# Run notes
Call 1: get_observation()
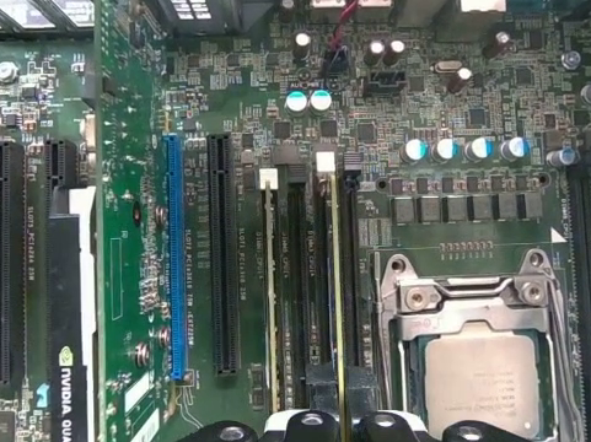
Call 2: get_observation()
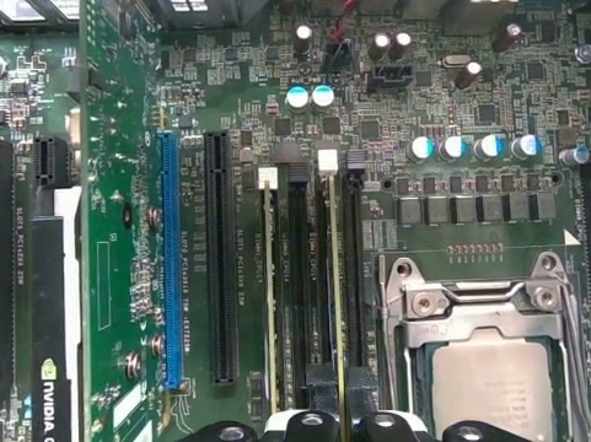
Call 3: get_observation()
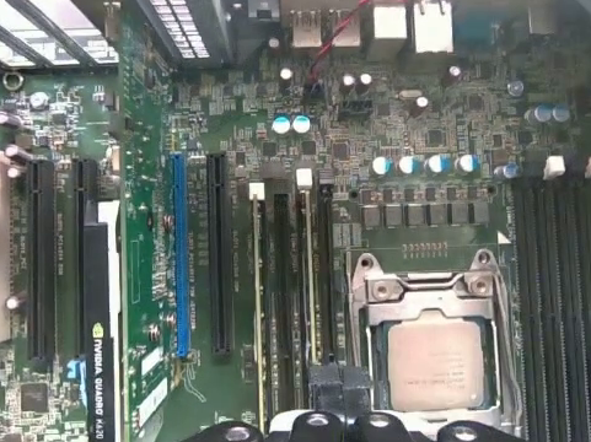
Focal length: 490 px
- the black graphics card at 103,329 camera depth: 159 mm
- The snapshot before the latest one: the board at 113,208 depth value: 127 mm
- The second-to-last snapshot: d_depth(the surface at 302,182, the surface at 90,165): 51 mm
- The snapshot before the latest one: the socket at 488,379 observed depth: 176 mm
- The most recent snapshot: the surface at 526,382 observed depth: 227 mm
